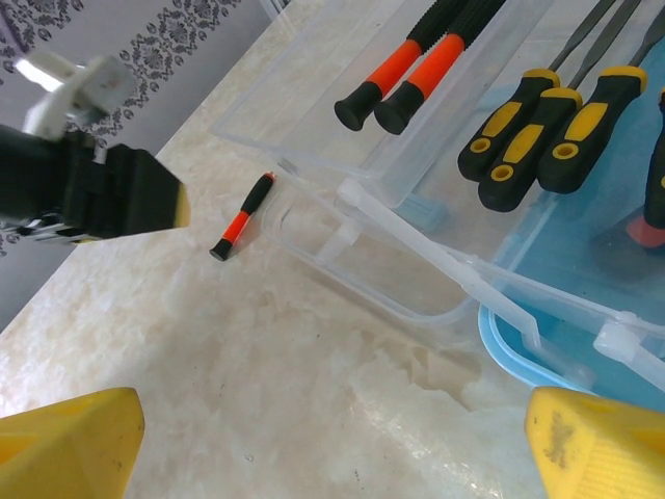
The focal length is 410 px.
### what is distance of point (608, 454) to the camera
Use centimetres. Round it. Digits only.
7

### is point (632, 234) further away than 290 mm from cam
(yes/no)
No

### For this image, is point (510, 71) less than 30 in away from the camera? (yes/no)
Yes

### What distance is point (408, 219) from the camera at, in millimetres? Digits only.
286

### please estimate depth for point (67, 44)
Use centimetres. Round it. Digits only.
54

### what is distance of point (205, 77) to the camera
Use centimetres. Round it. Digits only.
68

